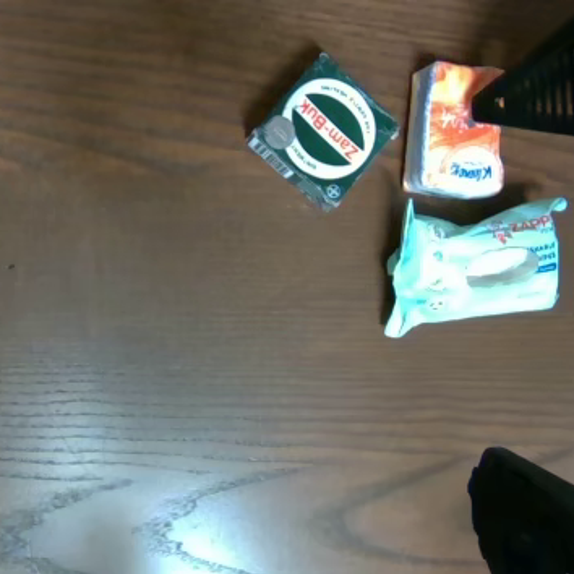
How far does the TCP still need to travel forward to reach the level of the dark green Zam-Buk packet at column 326, row 130, in cm? About 23.7 cm along the axis.
Give the two-axis move, ignoring depth, that centers the gripper on the dark green Zam-Buk packet at column 326, row 130. I need it in cm. Correction is 6.4 cm to the right and 2.4 cm up.
